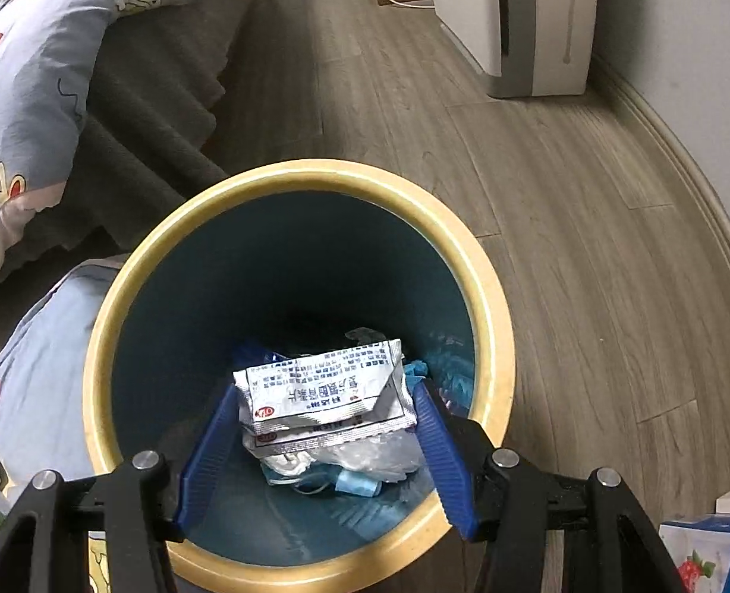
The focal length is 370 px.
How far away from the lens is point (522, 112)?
0.59 m

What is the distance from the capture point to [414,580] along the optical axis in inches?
12.47

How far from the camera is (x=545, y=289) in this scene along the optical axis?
17.29 inches

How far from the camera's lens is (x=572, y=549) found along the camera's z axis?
0.06m

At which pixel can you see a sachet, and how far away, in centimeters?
(325, 387), 11.6 centimeters

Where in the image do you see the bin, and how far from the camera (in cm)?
(499, 338), 15.7 cm

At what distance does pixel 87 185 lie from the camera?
342 mm

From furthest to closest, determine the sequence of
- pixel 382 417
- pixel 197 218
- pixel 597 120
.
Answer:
1. pixel 597 120
2. pixel 197 218
3. pixel 382 417

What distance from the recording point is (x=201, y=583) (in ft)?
0.41

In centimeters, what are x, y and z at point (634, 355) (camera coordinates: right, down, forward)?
(35.3, 7.4, 37.6)

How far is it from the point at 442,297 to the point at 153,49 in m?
0.51

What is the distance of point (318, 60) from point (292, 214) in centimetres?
77.5

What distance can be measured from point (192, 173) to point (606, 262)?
580 millimetres

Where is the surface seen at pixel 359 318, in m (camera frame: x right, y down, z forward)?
(-0.006, 0.022, 0.377)

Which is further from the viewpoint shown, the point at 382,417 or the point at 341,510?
the point at 341,510

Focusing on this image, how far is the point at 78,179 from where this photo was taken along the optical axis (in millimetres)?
331

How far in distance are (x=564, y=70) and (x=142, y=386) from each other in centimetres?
81.6

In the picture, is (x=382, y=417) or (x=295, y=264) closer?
(x=382, y=417)

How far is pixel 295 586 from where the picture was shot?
0.400ft
